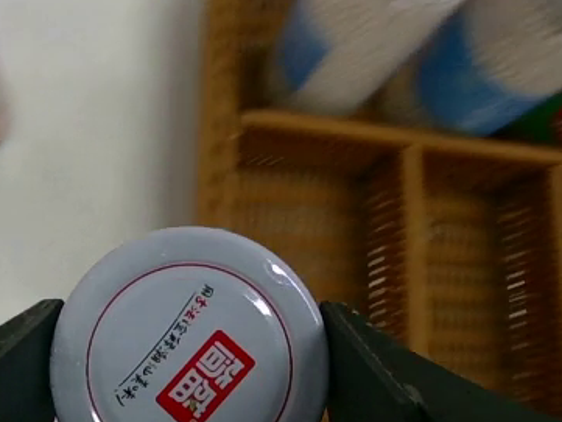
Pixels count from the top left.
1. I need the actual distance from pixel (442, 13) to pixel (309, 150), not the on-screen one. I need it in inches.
approximately 3.7 inches
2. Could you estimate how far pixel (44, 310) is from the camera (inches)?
approximately 5.1 inches
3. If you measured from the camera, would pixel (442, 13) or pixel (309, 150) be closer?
pixel (442, 13)
